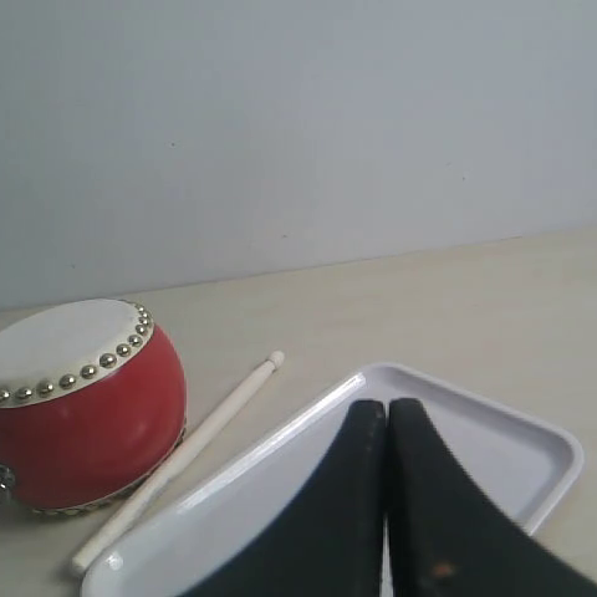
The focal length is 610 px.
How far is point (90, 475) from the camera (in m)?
0.395
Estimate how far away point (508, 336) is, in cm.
52.0
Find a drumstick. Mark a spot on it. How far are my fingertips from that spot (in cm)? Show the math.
Where the fingertips would meet: at (389, 446), depth ≈ 12.0 cm
Drumstick: at (185, 457), depth ≈ 43.8 cm
Forward = object depth - fingertip depth = 43.8 - 12.0 = 31.8 cm
Right of the fingertips ≈ -14.0 cm
Down from the fingertips ≈ 9.6 cm
Total distance = √(forward² + right² + down²) = √(31.8² + (-14.0)² + 9.6²) = 36.0 cm
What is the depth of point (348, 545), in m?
0.070
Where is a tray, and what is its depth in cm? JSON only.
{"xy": [532, 464], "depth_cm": 39.0}
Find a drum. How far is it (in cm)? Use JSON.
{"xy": [78, 403], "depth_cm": 37.6}
